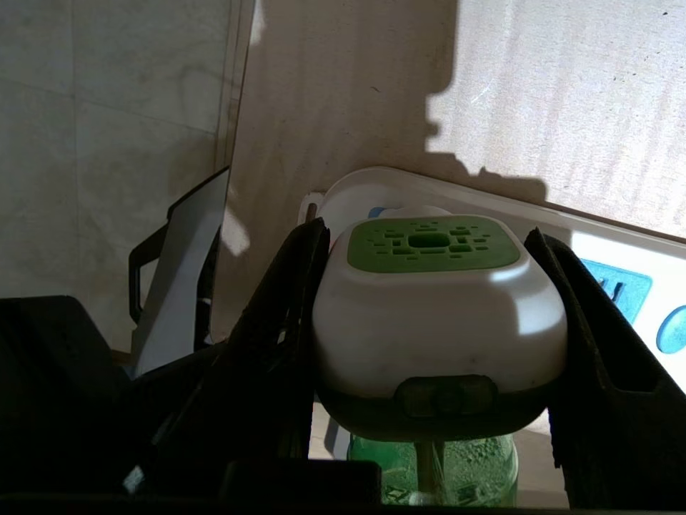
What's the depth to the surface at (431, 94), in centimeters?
16.5 cm.
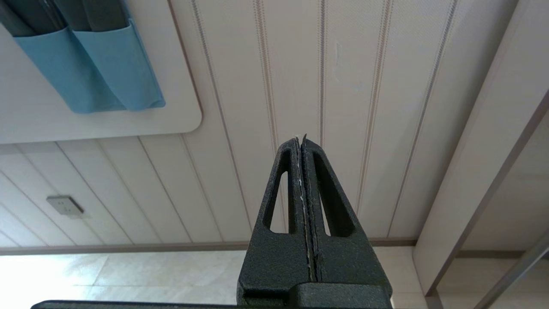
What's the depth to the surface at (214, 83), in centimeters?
64.5 cm.
